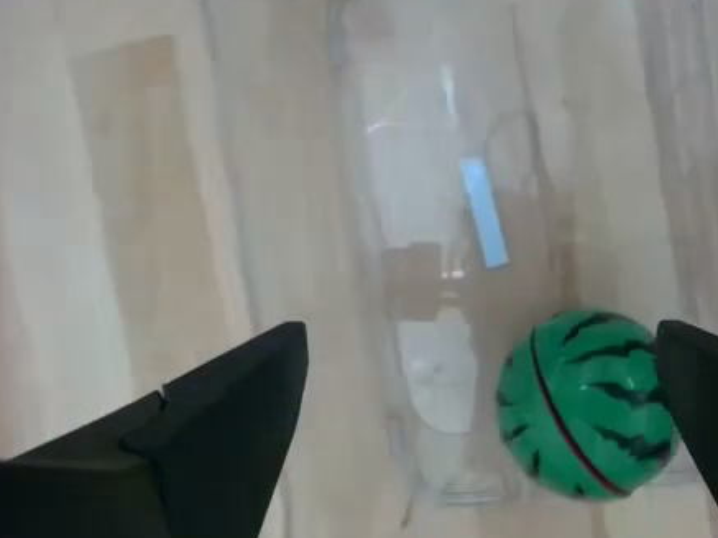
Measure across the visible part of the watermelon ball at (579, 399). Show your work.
Actual span ≈ 5.8 cm
Opposite edges: (560, 314), (603, 498)
Apparent span = √((603 − 560)² + (498 − 314)²) = 189 px
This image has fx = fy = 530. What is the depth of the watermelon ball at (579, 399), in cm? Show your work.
Depth = focal length × actual span ÷ apparent span = 530 × 5.8 ÷ 189 = 16.3 cm
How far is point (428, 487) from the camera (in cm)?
22.4
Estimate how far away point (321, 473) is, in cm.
22.8
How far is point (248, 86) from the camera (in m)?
0.218
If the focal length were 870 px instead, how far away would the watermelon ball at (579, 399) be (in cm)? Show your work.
Depth = focal length × actual span ÷ apparent span = 870 × 5.8 ÷ 189 = 26.7 cm
